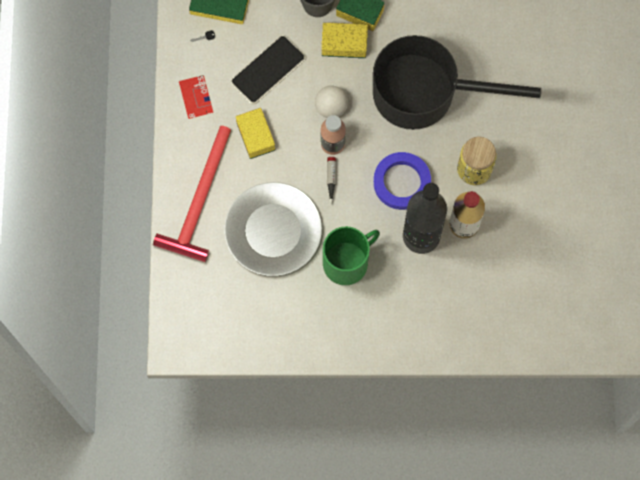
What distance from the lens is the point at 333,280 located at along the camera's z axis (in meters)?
3.230

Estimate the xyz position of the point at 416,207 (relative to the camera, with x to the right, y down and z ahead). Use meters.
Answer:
(0.180, -0.061, 3.057)

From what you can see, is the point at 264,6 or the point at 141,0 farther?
the point at 141,0

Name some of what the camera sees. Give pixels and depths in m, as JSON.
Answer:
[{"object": "bottle", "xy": [333, 135], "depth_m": 3.222}, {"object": "hammer", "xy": [196, 205], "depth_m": 3.261}]

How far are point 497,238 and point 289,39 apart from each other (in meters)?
0.597

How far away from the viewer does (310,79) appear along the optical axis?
3361 mm

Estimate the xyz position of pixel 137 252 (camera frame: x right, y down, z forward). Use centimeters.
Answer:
(-43.7, 3.0, 392.1)

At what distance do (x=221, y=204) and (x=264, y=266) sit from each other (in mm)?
159

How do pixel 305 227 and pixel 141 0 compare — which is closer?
pixel 305 227

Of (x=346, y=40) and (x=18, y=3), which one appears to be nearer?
(x=18, y=3)

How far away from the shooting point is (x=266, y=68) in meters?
3.359

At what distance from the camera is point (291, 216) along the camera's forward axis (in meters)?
3.277

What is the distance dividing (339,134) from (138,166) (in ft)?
2.935

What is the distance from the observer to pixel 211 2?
3380mm

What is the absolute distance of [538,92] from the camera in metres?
3.220

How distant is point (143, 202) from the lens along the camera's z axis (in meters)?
3.955

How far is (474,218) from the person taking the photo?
123.96 inches

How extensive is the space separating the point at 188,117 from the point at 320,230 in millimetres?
364
